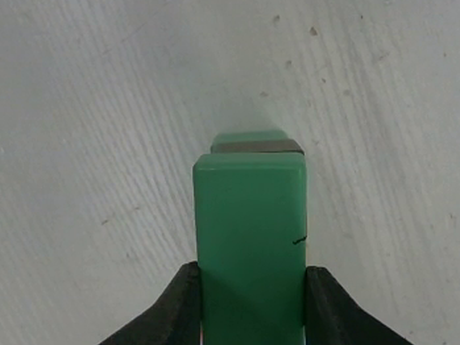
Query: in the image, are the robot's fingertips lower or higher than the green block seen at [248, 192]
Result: Lower.
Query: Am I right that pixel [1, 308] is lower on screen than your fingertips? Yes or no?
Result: Yes.
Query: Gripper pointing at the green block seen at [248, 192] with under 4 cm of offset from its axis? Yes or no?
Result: Yes.
